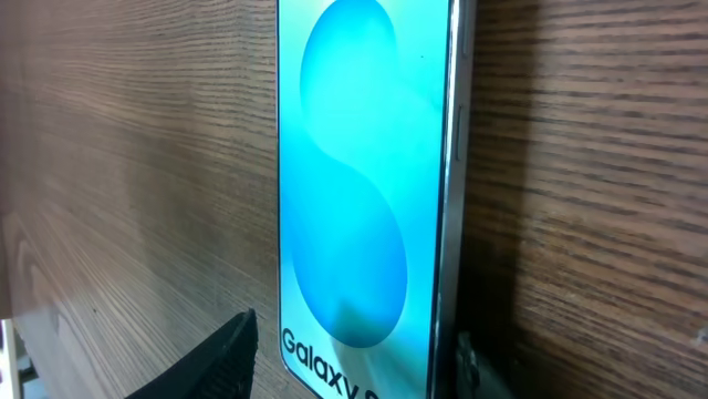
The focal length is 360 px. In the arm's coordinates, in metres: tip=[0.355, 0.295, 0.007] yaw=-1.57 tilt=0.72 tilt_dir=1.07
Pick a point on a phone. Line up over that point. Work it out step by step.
Phone: pixel (374, 54)
Going straight down, the gripper lands at: (355, 327)
Gap right in the image ≈ 0.006 m
Gap up in the image ≈ 0.069 m
Image right, in the arm's axes = (cos(yaw), sin(yaw)) = (cos(-1.57), sin(-1.57)) = (0.001, -1.000)
Image up, in the arm's axes = (-sin(yaw), cos(yaw)) = (1.000, 0.001)
Move = gap right * image right + gap up * image up = 0.006 * (0.001, -1.000) + 0.069 * (1.000, 0.001) = (0.069, -0.006) m
New position = tip + move = (0.355, 0.295) + (0.069, -0.006) = (0.424, 0.289) m
Length of the move = sqrt(0.069^2 + (-0.006)^2) = 0.069 m
Already lined up (within 0.02 m)? 0.069 >= 0.02, so no
